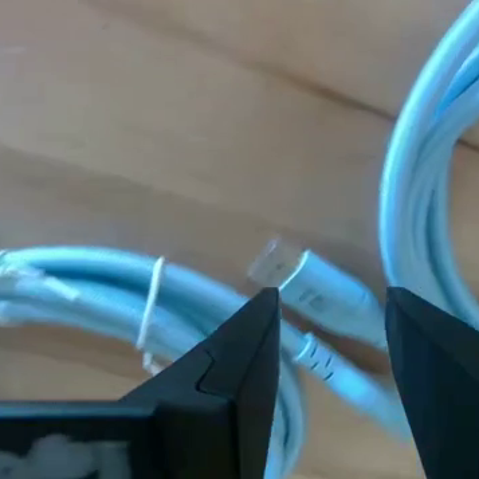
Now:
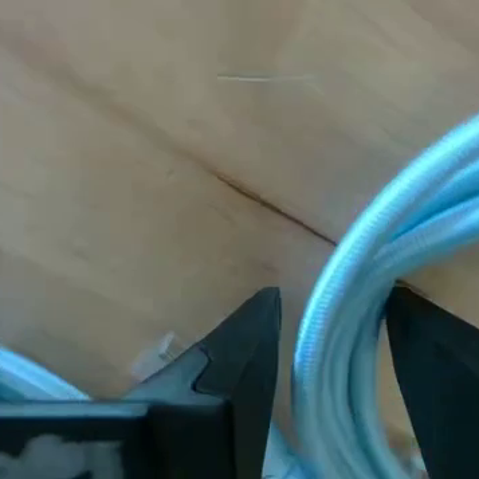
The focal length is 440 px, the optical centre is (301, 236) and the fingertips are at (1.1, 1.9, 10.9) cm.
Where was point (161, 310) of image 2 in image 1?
[277, 212]
